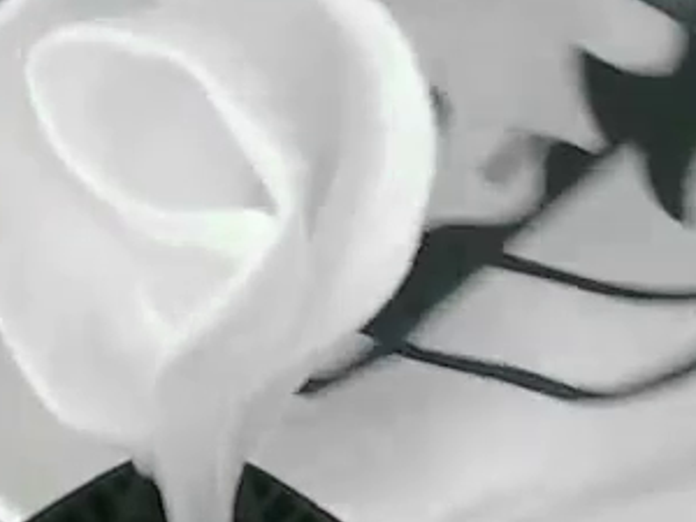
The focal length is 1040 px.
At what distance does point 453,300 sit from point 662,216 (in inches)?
1.50

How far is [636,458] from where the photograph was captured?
0.624 ft

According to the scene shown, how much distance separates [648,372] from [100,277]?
3.86 inches

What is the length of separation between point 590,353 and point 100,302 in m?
0.087

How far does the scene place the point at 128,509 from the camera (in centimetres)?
11.5

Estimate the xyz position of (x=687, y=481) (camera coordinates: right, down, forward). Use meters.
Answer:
(0.061, 0.040, 0.192)

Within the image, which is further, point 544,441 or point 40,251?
point 544,441

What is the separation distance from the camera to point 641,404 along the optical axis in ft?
0.618

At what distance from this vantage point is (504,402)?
0.184 m

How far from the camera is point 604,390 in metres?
0.187

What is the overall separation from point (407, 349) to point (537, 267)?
0.084 ft

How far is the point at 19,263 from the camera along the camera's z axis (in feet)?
0.478

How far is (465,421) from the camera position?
184 millimetres

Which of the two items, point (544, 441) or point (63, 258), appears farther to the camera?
point (544, 441)

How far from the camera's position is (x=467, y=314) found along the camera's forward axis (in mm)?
179

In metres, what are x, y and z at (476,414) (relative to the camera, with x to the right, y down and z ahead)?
(0.022, 0.027, 0.184)

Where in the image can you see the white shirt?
(198, 156)

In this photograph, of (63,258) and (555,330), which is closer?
(63,258)
